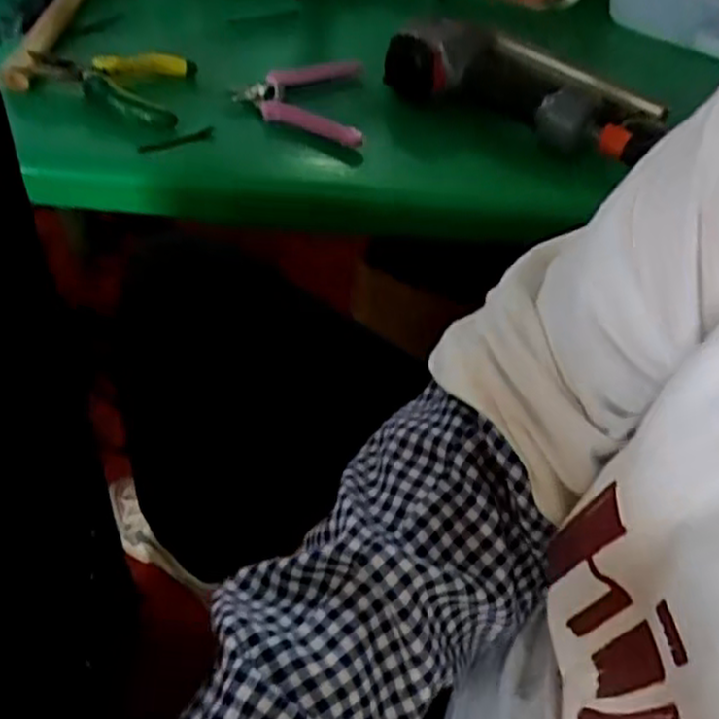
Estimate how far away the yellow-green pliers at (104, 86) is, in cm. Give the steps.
Edge pixels: (31, 53), (170, 129)
Physical size parallel to the image plane ~ 13.9 cm
Size in pixels = sqrt((170 - 31)**2 + (129 - 53)**2) = 158 px
Focal length ~ 760 px
Distance from the camera = focal length * physical size / size in pixels = 760 * 13.9 / 158 = 66.9 cm
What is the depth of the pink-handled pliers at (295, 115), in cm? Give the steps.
Edge pixels: (234, 96), (362, 143)
Physical size parallel to the image plane ~ 12.3 cm
Size in pixels = sqrt((362 - 234)**2 + (143 - 96)**2) = 136 px
Distance from the camera = focal length * physical size / size in pixels = 760 * 12.3 / 136 = 68.7 cm
